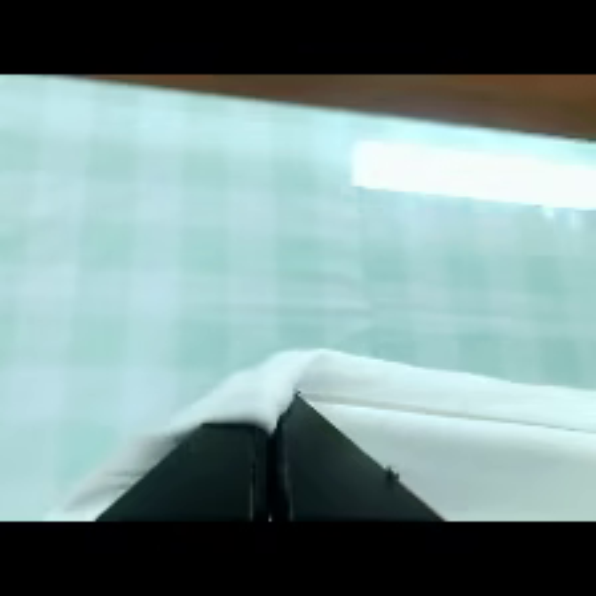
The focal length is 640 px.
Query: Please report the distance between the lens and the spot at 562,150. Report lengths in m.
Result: Looks like 0.650 m.
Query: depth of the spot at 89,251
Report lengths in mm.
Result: 500 mm or so.
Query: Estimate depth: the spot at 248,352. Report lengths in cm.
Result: It's roughly 49.9 cm from the lens.
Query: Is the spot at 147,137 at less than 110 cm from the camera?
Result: yes
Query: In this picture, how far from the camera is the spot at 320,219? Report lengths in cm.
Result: 56.5 cm or so.
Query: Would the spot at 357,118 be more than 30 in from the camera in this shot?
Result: no
